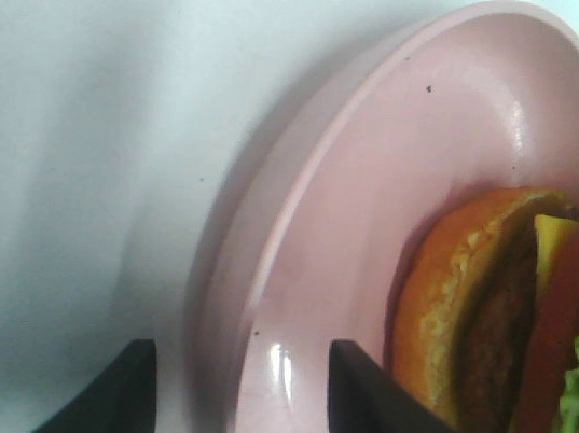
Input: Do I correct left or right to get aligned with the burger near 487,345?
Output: right
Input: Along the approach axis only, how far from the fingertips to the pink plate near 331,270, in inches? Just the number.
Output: 2.0
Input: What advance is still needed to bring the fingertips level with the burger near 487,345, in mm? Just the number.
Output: 40
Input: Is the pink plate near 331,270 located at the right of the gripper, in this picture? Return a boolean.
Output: true
